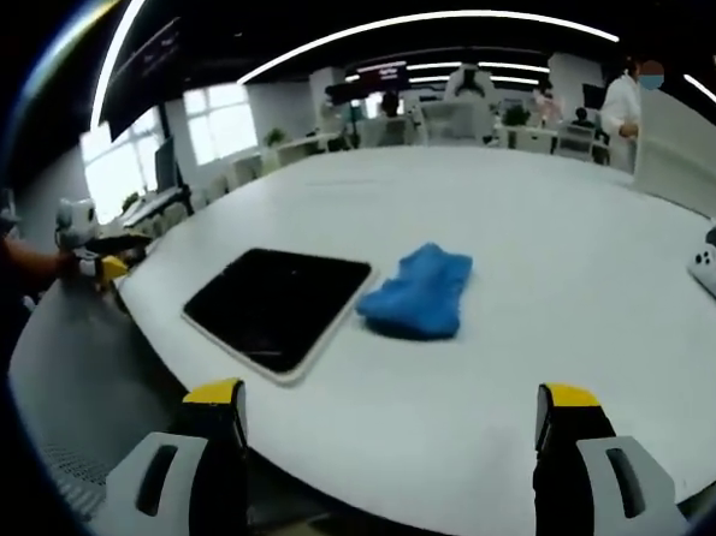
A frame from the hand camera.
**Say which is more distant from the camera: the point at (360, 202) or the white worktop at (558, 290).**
The point at (360, 202)

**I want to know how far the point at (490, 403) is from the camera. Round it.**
5 inches

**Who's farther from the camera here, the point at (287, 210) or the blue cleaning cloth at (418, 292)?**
The point at (287, 210)

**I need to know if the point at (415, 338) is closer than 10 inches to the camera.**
Yep

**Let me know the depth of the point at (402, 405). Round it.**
6 inches

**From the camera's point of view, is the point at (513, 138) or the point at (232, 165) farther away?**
The point at (232, 165)

